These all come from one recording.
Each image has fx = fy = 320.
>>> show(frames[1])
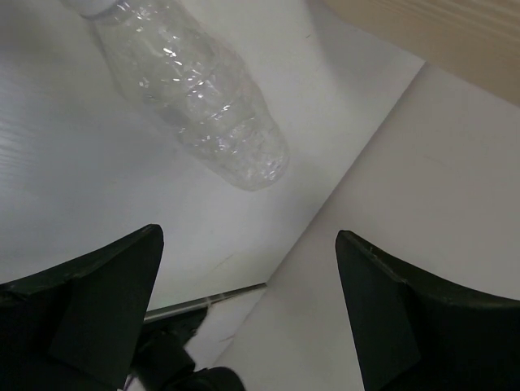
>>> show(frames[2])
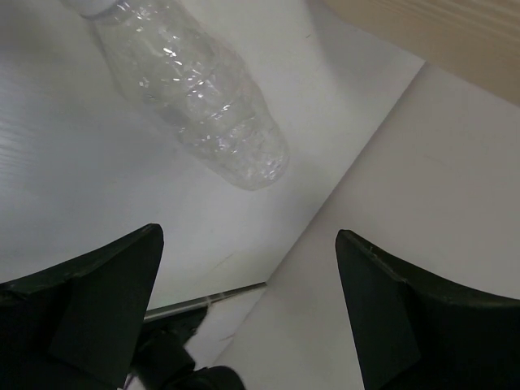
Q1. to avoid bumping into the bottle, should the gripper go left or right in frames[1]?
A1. right

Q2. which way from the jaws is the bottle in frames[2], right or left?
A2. left

